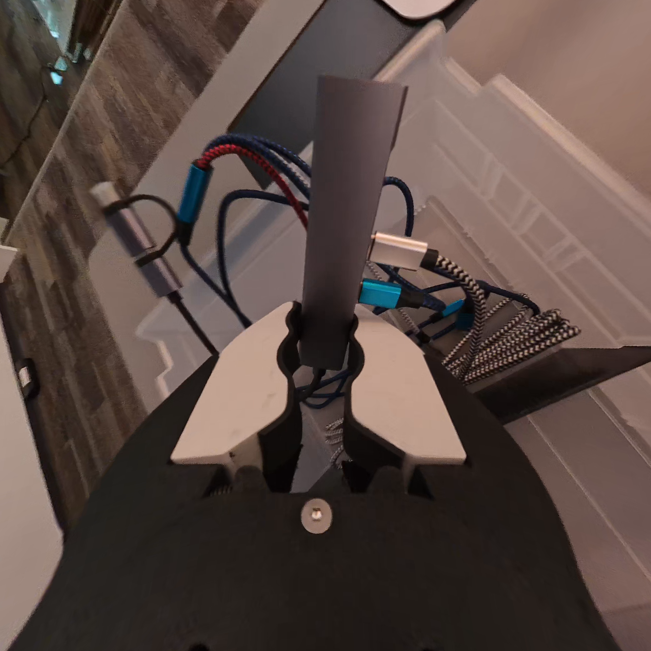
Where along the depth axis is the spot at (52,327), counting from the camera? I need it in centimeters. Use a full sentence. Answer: The camera is separated from the spot at (52,327) by 191.6 centimeters.
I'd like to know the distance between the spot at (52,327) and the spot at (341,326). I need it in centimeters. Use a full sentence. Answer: As the crow flies, the spot at (52,327) to the spot at (341,326) is 263.6 centimeters.
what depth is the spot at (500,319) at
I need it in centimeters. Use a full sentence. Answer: Seen from the camera, the spot at (500,319) lies at a depth of 17.6 centimeters.
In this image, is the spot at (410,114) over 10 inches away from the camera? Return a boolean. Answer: False
